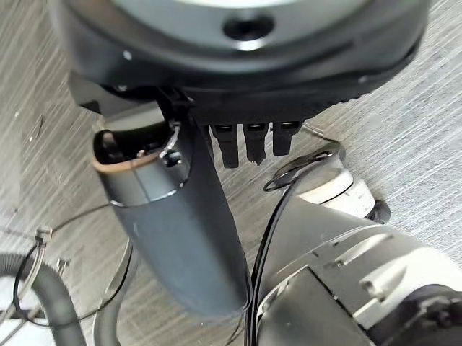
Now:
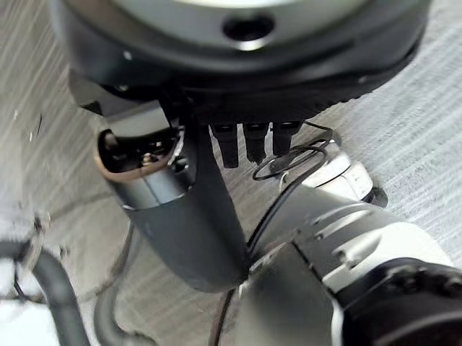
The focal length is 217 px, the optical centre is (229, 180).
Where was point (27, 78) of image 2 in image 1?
[27, 81]
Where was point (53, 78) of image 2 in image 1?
[54, 82]
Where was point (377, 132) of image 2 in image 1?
[381, 146]
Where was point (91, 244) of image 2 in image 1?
[88, 250]
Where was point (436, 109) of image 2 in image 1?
[440, 124]
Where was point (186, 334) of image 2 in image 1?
out of view
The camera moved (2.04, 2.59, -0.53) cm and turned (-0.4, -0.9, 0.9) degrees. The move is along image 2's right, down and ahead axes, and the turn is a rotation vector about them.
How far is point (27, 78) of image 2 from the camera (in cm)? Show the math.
In image 1: (27, 81)
Lens distortion: small
Without the rotation = (27, 81) rotated by (0.4, 0.9, -0.9) degrees = (31, 84)
Parallax in y = 84 - 78 = 6 px, too small to triangulate
Depth by eye: about 85.6 cm
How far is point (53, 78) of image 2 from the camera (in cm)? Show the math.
In image 1: (54, 82)
Lens distortion: small
Without the rotation = (54, 82) rotated by (0.4, 0.9, -0.9) degrees = (58, 84)
Parallax in y = 84 - 78 = 6 px, too small to triangulate
Depth by eye: about 82.4 cm
